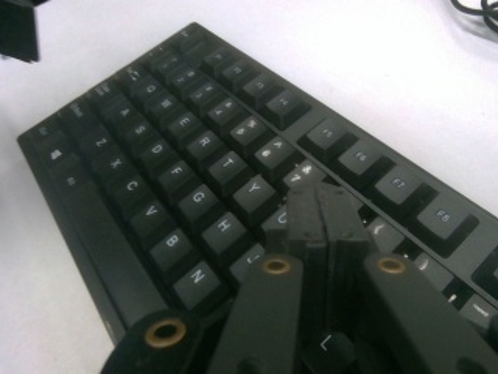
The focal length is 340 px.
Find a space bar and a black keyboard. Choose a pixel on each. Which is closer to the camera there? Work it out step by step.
Space bar: at (129, 287), depth ≈ 12.7 cm
Black keyboard: at (168, 159), depth ≈ 15.5 cm
Comparison: 12.7 < 15.5
Closer: space bar
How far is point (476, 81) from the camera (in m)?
0.178
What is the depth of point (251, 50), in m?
0.222
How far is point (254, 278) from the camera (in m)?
0.066
